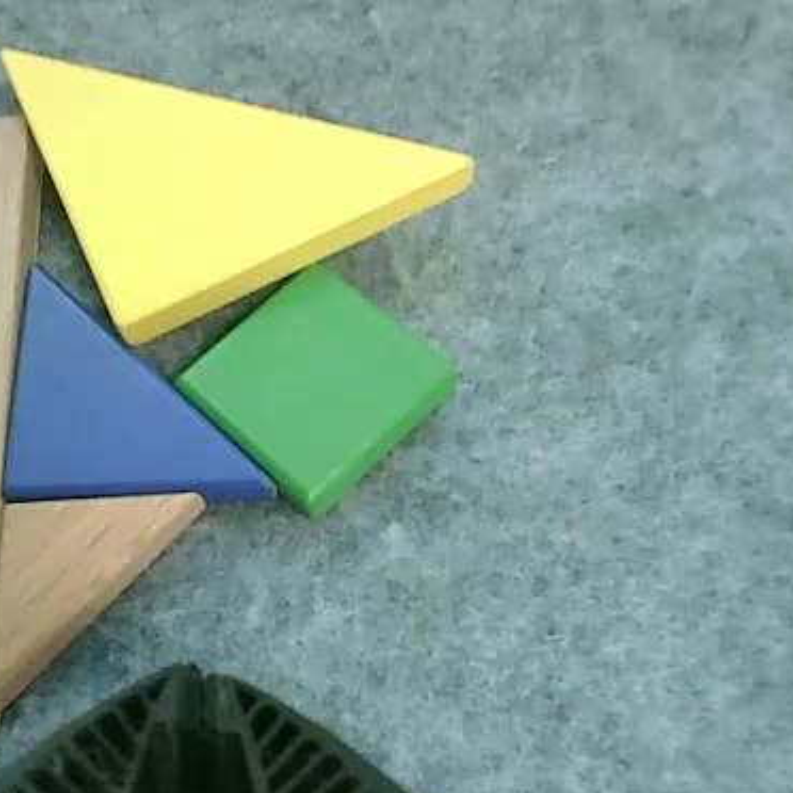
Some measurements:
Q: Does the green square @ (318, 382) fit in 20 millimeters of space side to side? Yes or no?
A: no
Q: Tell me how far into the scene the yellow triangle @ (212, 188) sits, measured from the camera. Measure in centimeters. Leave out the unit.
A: 17.1
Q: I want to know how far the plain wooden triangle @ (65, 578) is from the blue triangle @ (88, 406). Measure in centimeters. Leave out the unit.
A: 3.1
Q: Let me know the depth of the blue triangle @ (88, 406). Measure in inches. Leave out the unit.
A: 6.6
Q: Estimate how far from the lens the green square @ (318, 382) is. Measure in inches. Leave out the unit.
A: 6.4
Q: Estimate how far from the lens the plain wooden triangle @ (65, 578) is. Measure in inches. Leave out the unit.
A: 6.2
